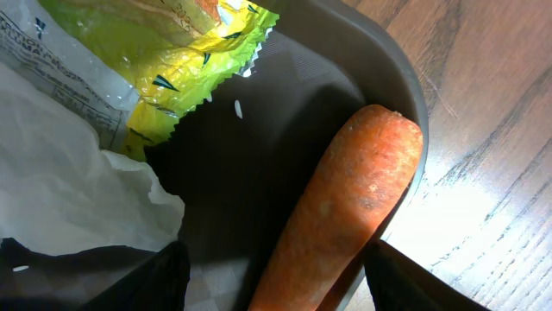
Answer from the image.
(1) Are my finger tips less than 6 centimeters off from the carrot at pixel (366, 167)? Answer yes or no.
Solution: Yes
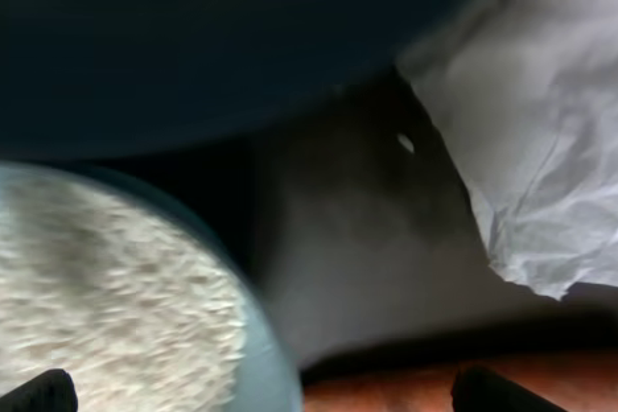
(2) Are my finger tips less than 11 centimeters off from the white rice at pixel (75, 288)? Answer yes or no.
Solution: Yes
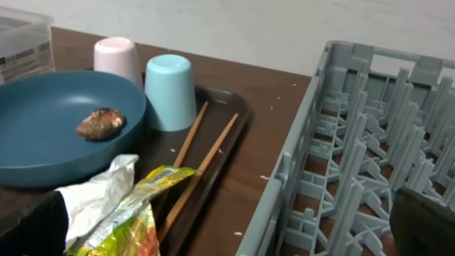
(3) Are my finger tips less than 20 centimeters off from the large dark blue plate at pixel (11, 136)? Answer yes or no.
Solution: No
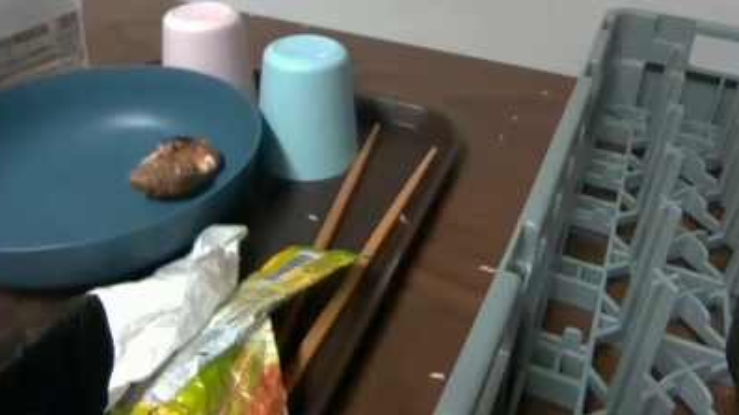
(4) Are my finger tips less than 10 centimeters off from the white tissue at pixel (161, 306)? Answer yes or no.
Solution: No
